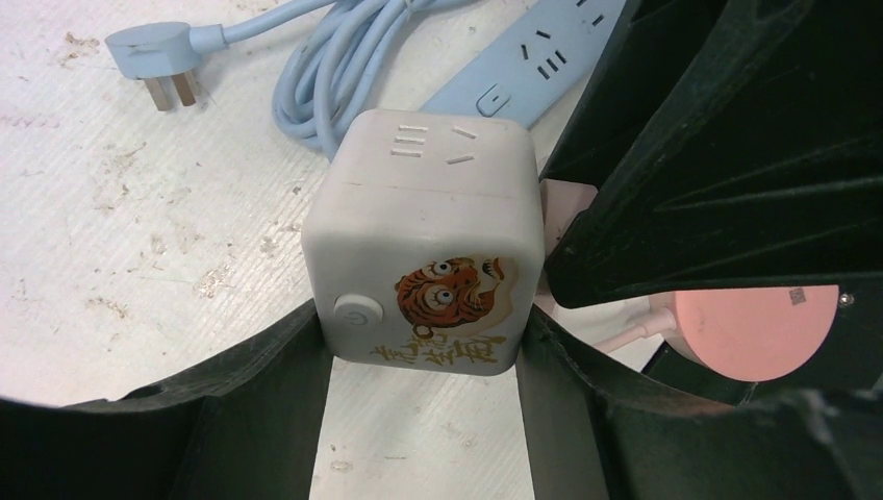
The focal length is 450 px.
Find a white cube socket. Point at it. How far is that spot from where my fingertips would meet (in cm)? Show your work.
Where the fingertips would meet: pixel (423, 306), depth ≈ 14.9 cm
White cube socket: pixel (424, 252), depth ≈ 10.1 cm
Ahead = object depth - fingertip depth = 10.1 - 14.9 = -4.8 cm
Right of the fingertips ≈ 0.2 cm
Down from the fingertips ≈ -1.8 cm
Distance = sqrt(ahead^2 + right^2 + down^2) = sqrt((-4.8)^2 + 0.2^2 + (-1.8)^2) = 5.1 cm
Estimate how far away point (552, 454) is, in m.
0.095
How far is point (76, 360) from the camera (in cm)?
22.8
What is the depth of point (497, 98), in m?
0.225
